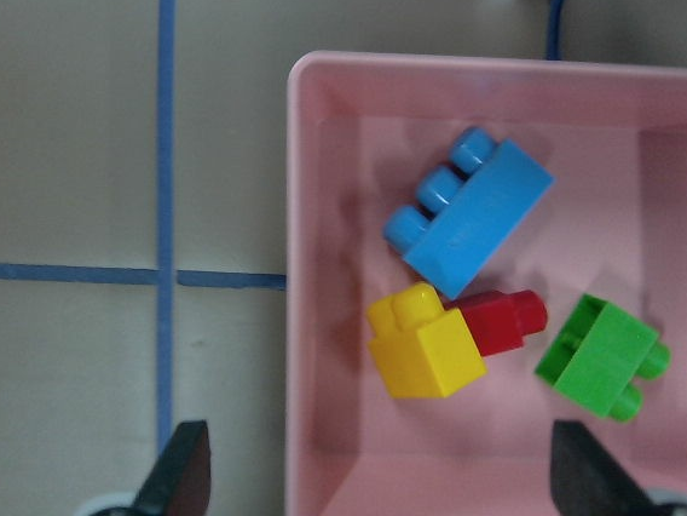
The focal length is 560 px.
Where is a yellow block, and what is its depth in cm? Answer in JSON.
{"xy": [425, 353], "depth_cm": 29.6}
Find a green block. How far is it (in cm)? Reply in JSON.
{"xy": [605, 347], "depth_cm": 33.0}
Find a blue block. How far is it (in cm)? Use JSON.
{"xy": [478, 210], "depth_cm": 32.6}
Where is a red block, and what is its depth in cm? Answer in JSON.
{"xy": [500, 319], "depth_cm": 32.7}
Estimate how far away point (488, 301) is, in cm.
33.3
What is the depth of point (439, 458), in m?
0.36
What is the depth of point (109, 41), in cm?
35.5
